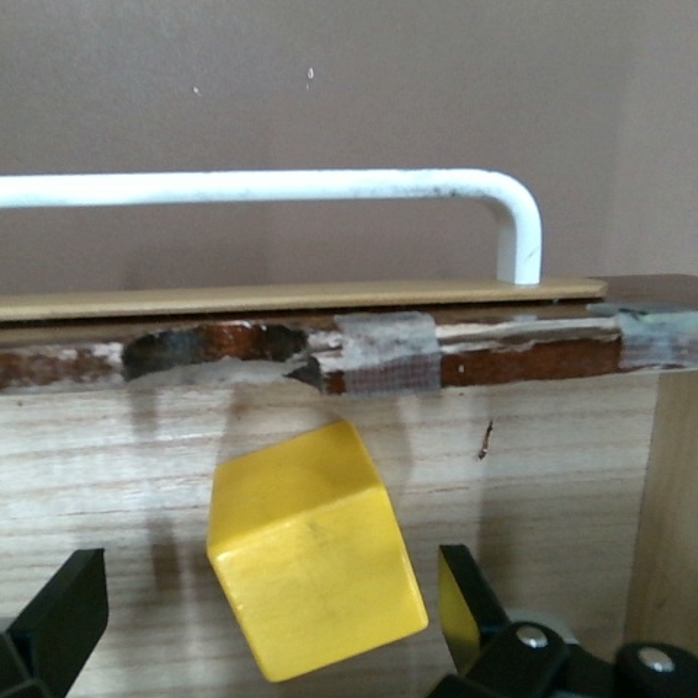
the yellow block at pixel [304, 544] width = 48 millimetres
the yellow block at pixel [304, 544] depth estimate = 143 millimetres
